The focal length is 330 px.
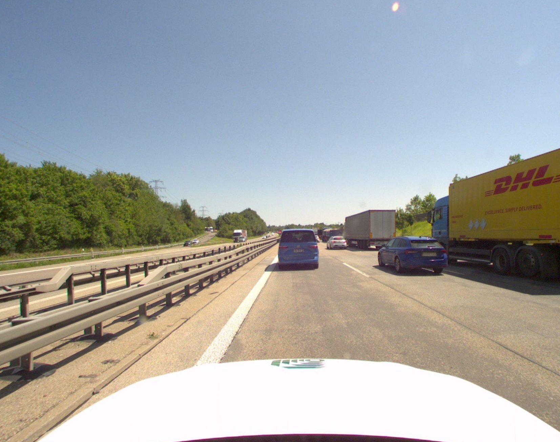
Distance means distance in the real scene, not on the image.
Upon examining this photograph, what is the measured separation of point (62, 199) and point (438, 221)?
46.2 metres

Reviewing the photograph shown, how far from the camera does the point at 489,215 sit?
41.2 ft

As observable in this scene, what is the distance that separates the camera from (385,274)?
40.9 feet

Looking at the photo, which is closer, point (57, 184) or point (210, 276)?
point (210, 276)

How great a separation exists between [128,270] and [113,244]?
2173 inches

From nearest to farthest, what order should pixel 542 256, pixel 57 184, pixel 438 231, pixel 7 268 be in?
pixel 542 256
pixel 438 231
pixel 7 268
pixel 57 184

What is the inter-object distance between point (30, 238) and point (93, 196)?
18.9 m

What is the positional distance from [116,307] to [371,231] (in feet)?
94.3

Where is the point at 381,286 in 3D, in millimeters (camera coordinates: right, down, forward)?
(2962, 1896, 9331)

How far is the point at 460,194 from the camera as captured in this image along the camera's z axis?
14758 mm

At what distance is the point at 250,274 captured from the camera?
534 inches

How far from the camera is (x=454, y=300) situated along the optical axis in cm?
717

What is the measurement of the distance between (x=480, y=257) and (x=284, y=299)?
9756 mm

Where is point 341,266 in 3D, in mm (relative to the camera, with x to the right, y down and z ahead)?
(3015, 2205, 15817)

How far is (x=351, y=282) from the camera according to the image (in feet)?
34.3

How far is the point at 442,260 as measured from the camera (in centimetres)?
1148

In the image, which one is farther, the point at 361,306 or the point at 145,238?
the point at 145,238

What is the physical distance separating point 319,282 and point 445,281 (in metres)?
4.01

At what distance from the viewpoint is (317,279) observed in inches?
443

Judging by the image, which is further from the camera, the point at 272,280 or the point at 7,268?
the point at 7,268

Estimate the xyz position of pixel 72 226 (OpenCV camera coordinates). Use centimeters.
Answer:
(-2845, 85, 4671)

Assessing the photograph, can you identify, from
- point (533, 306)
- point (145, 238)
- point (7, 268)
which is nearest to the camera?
point (533, 306)

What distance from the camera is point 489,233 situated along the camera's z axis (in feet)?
41.1
